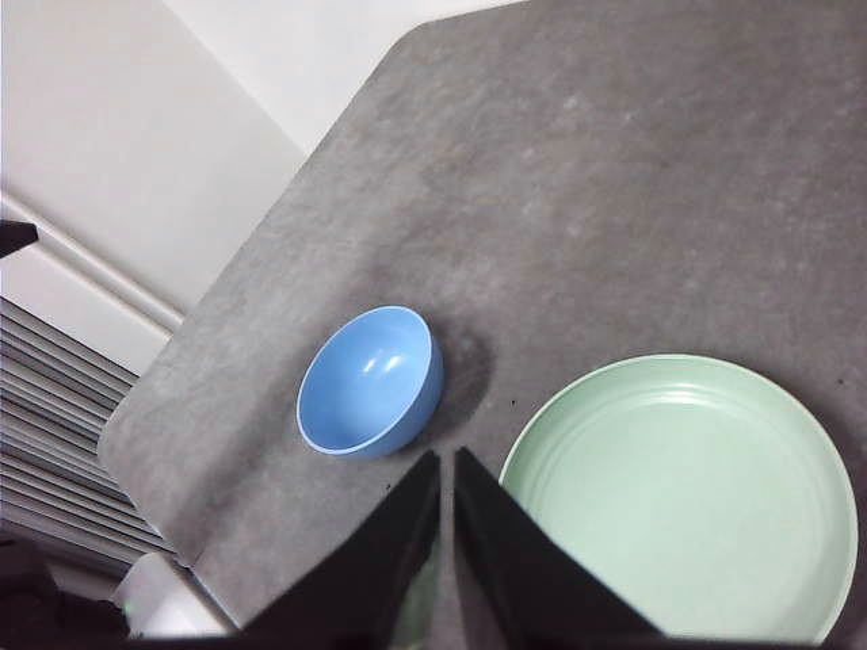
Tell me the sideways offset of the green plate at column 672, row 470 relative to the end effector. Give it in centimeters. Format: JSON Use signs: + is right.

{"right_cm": 13.8}

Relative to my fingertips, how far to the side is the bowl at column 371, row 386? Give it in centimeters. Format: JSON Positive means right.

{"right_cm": -6.5}

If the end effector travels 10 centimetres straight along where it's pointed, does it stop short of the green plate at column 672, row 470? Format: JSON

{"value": true}

